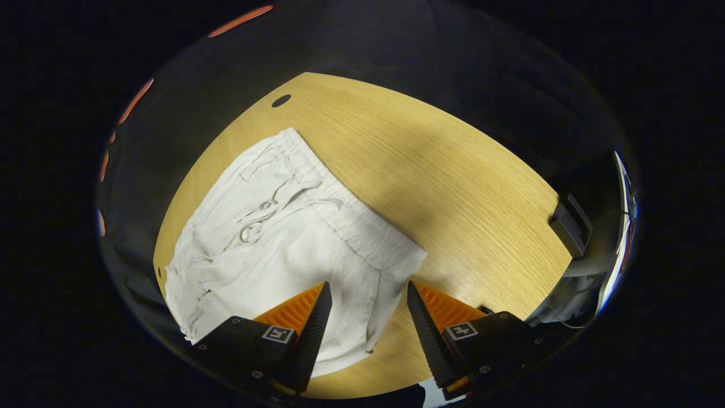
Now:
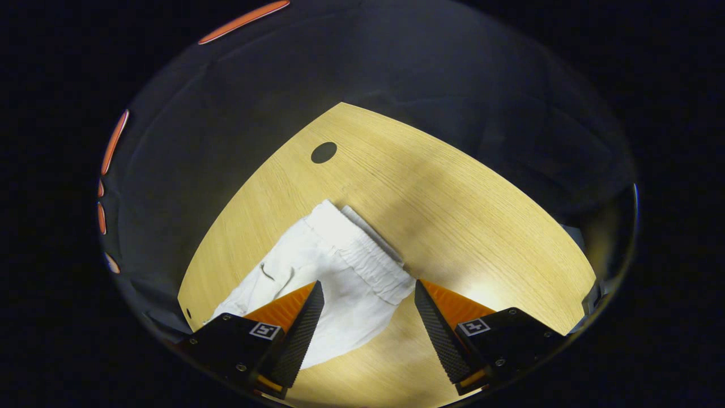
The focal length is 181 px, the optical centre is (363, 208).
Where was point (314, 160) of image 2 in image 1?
[273, 106]
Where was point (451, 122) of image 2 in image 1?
[403, 87]
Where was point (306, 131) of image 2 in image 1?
[274, 93]
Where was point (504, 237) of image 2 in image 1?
[402, 129]
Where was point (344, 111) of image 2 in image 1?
[306, 77]
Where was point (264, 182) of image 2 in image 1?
[236, 128]
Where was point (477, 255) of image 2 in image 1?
[374, 141]
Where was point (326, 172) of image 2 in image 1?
[280, 112]
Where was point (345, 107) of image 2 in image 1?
[307, 75]
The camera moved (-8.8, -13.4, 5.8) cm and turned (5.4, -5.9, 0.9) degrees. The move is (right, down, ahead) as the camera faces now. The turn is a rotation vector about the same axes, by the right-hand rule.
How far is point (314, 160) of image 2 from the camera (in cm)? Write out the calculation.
In image 1: (273, 106)
Lens distortion: too large to triangulate
Depth by eye ≈ 31.2 cm
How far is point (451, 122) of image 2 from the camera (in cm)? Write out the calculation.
In image 1: (403, 87)
Lens distortion: too large to triangulate
Depth by eye ≈ 45.4 cm
